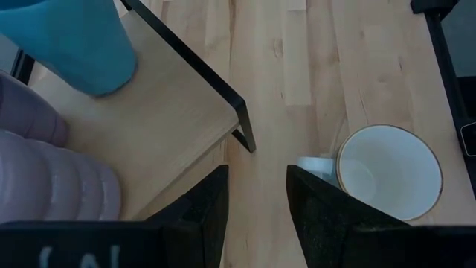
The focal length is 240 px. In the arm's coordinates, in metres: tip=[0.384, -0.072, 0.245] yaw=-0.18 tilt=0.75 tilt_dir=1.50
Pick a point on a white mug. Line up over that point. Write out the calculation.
White mug: pixel (384, 168)
Going straight down, the gripper lands at: (266, 217)
Gap right in the image: about 0.131 m
Gap up in the image: about 0.043 m
Image right, in the arm's axes = (cos(yaw), sin(yaw)) = (cos(-0.18), sin(-0.18)) = (0.984, -0.179)
Image up, in the arm's axes = (-sin(yaw), cos(yaw)) = (0.179, 0.984)
Move = gap right * image right + gap up * image up = 0.131 * (0.984, -0.179) + 0.043 * (0.179, 0.984) = (0.137, 0.019) m
Target = tip + move = (0.384, -0.072) + (0.137, 0.019) = (0.521, -0.053) m
Length of the move = sqrt(0.137^2 + 0.019^2) = 0.138 m
Already lined up (within 0.02 m)? 0.138 >= 0.02, so no
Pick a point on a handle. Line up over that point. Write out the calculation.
Handle: pixel (316, 164)
Going straight down, the gripper lands at: (266, 217)
Gap right in the image: about 0.056 m
Gap up in the image: about 0.046 m
Image right, in the arm's axes = (cos(yaw), sin(yaw)) = (cos(-0.18), sin(-0.18)) = (0.984, -0.179)
Image up, in the arm's axes = (-sin(yaw), cos(yaw)) = (0.179, 0.984)
Move = gap right * image right + gap up * image up = 0.056 * (0.984, -0.179) + 0.046 * (0.179, 0.984) = (0.063, 0.035) m
Target = tip + move = (0.384, -0.072) + (0.063, 0.035) = (0.447, -0.037) m
Length of the move = sqrt(0.063^2 + 0.035^2) = 0.072 m
Already lined up (within 0.02 m)? 0.072 >= 0.02, so no
